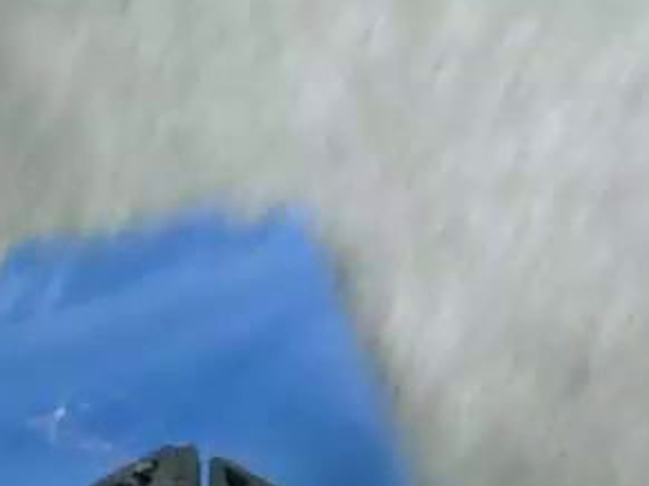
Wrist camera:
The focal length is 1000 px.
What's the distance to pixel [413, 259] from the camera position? It's 22.4 cm away.
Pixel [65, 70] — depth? That's 20.4 cm.
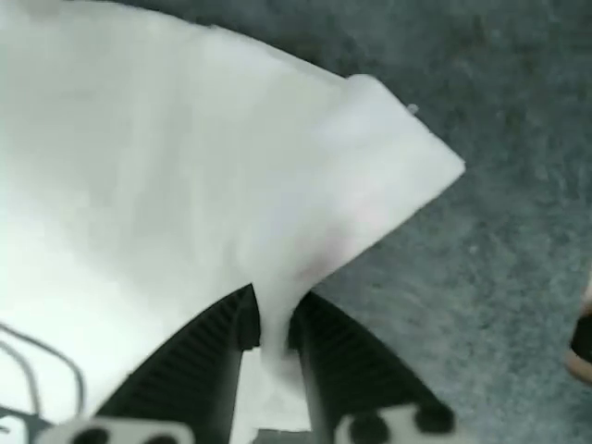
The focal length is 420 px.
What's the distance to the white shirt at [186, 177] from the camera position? It's 16.3 cm away.
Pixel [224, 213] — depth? That's 16.7 cm.
